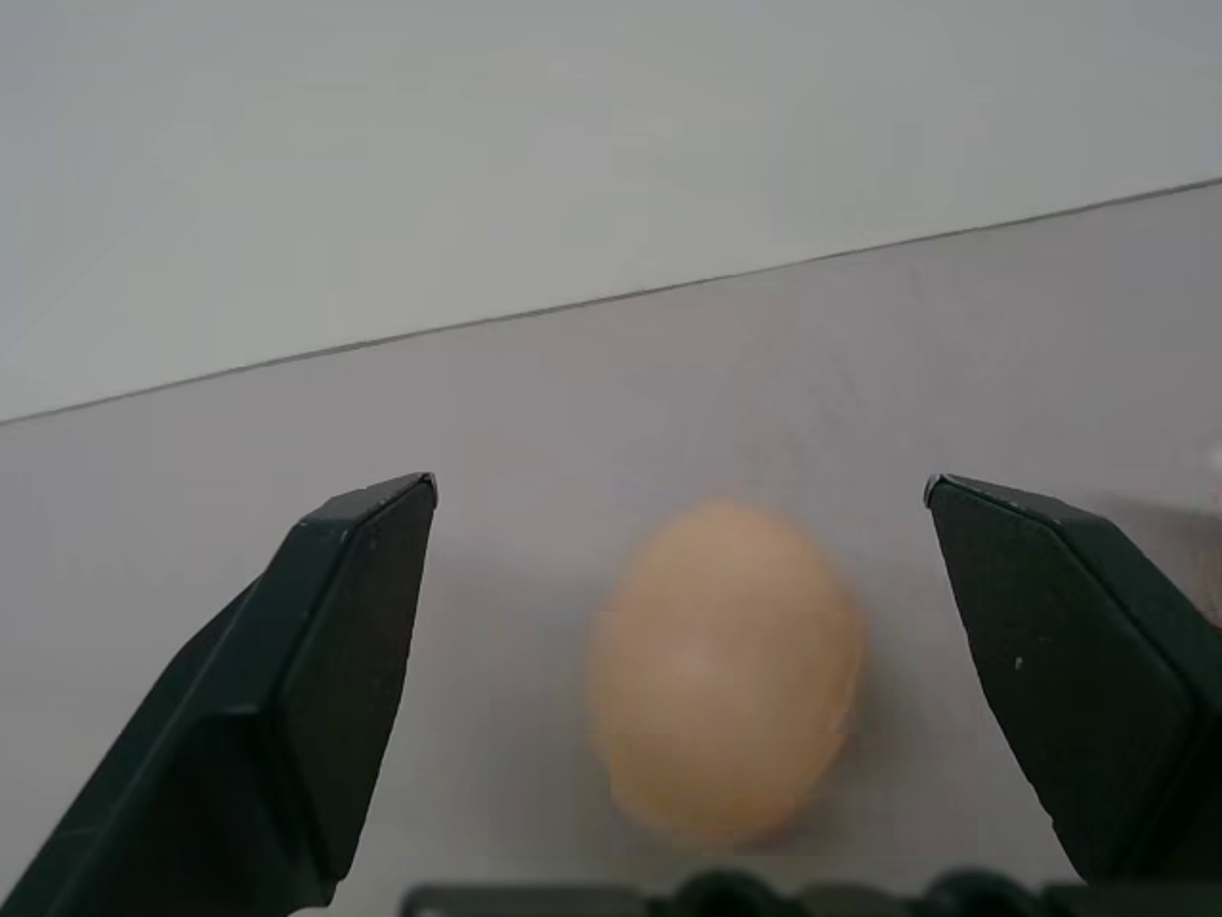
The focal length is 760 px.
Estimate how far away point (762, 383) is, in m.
0.164
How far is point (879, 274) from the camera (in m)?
0.179
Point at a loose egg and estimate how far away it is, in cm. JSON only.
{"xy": [726, 669], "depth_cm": 9.9}
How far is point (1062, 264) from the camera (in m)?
0.177
